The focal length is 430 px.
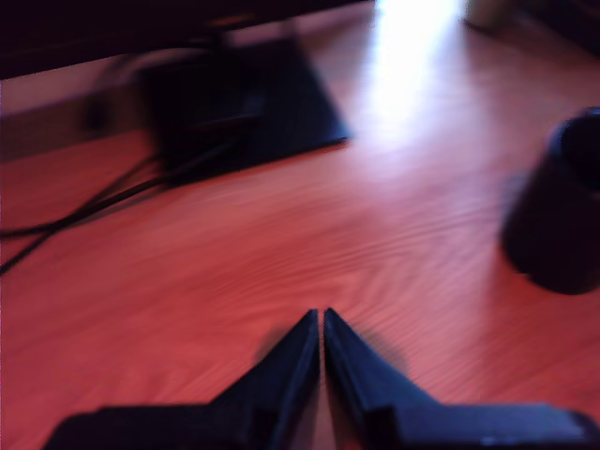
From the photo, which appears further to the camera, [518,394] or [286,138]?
[286,138]

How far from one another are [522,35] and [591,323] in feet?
1.181

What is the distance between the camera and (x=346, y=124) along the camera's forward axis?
16.09 inches

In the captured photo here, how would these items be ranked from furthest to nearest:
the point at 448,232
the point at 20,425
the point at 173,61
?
the point at 173,61 → the point at 448,232 → the point at 20,425

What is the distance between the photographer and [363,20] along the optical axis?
1.732 feet

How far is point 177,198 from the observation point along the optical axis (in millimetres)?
370

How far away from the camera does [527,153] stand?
0.388 m

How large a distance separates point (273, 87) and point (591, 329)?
345 millimetres

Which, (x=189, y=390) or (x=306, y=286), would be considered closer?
(x=189, y=390)

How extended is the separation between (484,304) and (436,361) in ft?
0.189

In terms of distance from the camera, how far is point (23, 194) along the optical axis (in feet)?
1.239

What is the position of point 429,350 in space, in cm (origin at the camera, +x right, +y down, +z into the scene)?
(8.7, 8.4, 28.6)

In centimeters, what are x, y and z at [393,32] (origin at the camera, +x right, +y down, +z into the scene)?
(11.2, -23.0, 50.9)

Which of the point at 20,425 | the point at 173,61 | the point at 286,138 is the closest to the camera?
the point at 20,425

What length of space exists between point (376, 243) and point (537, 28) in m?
0.371

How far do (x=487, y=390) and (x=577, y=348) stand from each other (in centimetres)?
7.0

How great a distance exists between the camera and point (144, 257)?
13.22 inches

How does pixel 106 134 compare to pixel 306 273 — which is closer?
pixel 306 273

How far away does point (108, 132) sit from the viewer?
0.422 meters

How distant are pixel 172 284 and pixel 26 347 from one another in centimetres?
10.5

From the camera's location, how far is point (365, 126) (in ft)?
1.366

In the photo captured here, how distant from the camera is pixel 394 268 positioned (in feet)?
1.060

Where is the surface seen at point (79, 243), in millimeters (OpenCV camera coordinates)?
(-177, 15, 346)
